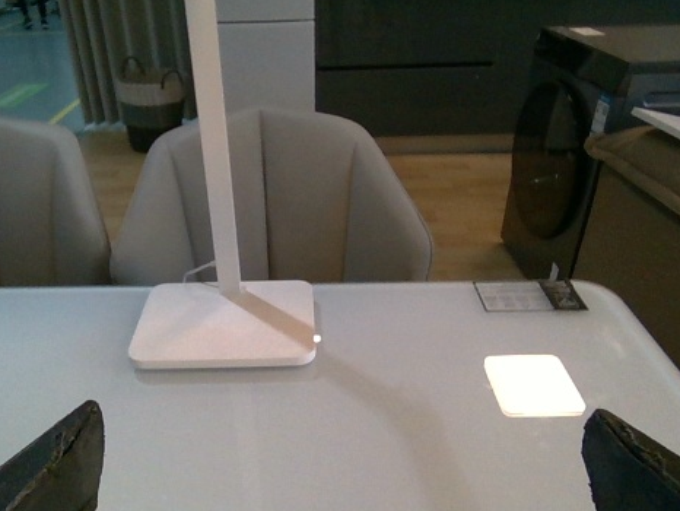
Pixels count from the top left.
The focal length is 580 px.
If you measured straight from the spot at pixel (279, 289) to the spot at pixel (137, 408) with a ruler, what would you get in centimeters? 25.9 centimetres
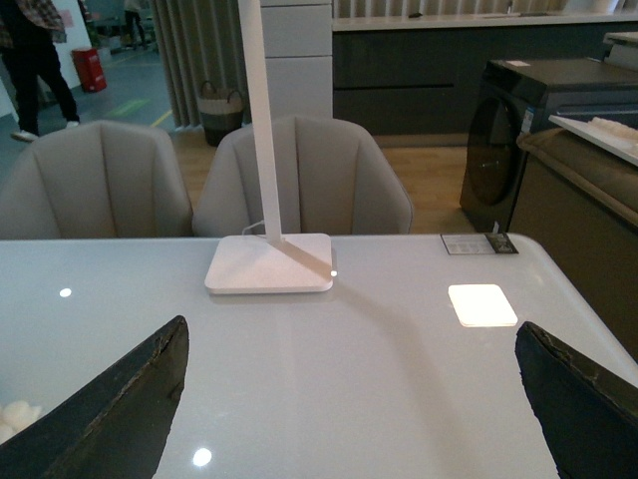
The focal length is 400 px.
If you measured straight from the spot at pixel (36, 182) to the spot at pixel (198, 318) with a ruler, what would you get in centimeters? 63.2 centimetres
